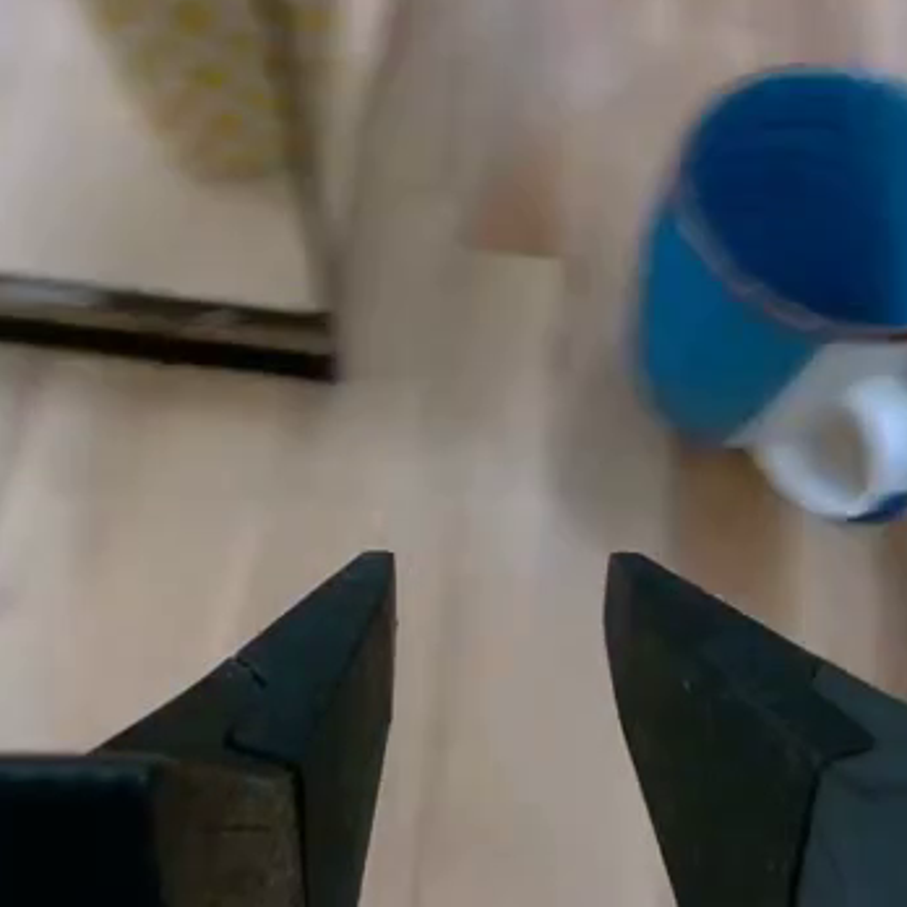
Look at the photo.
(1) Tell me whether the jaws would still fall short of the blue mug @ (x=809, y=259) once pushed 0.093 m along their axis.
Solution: Yes.
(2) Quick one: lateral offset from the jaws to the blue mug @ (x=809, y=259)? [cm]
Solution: 11.1 to the right
